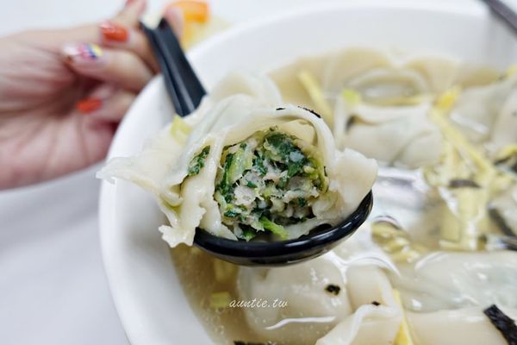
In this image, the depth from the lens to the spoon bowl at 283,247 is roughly 7.4 in.
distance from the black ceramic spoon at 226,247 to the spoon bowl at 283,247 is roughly 0.6 in
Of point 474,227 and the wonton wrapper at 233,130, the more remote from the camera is point 474,227.
